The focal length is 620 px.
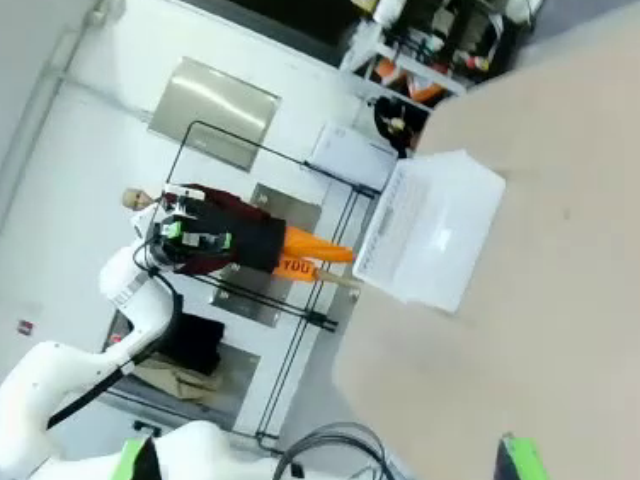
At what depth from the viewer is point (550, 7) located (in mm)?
2822

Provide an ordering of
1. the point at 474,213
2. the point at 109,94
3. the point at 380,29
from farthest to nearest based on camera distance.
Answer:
the point at 109,94 > the point at 380,29 > the point at 474,213

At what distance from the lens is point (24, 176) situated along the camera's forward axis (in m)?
3.967

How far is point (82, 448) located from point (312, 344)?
1813 mm

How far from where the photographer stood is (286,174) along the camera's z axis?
433.0cm

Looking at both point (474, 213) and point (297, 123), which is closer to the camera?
point (474, 213)

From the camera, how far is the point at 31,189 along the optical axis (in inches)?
156.86

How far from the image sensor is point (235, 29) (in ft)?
13.798

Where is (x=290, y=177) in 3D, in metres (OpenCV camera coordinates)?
(-0.210, -0.437, 4.339)

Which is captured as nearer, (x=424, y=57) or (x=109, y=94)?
(x=424, y=57)

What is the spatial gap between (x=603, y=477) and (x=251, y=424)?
13.658 ft

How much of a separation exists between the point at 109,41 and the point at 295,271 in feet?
6.836

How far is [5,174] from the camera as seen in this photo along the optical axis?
371.7cm

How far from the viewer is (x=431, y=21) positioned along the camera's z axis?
9.830 ft

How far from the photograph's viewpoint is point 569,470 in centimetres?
47.5

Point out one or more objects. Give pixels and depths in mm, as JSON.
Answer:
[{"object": "basket", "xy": [433, 232], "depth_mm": 945}]

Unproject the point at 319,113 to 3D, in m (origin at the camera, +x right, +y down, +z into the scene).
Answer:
(-0.007, -0.902, 4.347)

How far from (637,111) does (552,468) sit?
36.4 cm
